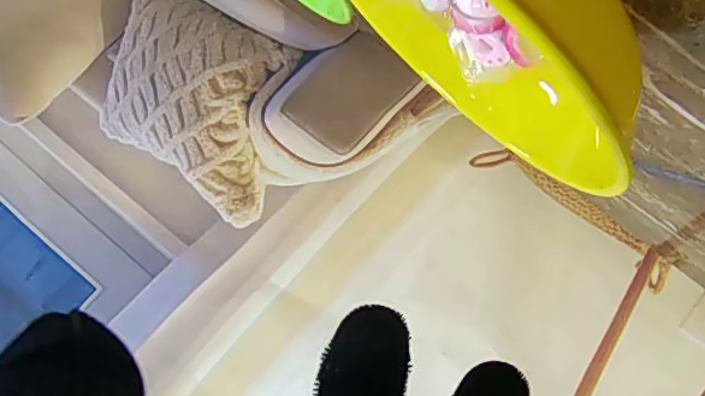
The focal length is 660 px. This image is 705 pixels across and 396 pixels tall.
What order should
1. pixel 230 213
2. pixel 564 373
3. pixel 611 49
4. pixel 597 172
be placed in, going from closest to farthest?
pixel 611 49 → pixel 597 172 → pixel 564 373 → pixel 230 213

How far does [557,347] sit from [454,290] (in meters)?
0.103

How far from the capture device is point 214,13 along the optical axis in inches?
27.03

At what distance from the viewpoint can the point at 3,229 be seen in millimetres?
623

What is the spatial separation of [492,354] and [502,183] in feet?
0.516

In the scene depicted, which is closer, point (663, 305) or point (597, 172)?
point (597, 172)

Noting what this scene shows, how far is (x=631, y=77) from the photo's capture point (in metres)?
0.209

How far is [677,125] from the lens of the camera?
276 millimetres

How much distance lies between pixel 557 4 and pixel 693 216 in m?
0.223

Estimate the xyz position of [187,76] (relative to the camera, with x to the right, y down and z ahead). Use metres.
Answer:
(-0.153, -0.110, 0.657)

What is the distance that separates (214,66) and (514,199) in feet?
1.009

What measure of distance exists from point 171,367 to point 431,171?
29.0 cm

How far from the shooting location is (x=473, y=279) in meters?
0.577

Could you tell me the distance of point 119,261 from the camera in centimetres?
59.6

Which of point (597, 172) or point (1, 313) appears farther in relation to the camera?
point (1, 313)

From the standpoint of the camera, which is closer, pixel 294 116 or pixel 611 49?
pixel 611 49

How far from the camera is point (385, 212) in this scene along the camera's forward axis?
0.611 meters

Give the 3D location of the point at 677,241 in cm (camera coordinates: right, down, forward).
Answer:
(21.4, 2.8, 41.7)

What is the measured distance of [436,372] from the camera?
1.820ft

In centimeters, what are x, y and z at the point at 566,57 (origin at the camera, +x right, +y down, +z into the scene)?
(5.8, -3.7, 18.2)

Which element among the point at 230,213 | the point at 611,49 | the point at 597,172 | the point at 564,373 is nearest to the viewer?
the point at 611,49

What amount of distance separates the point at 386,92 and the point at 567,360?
29.3 cm

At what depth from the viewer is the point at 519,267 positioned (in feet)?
1.880
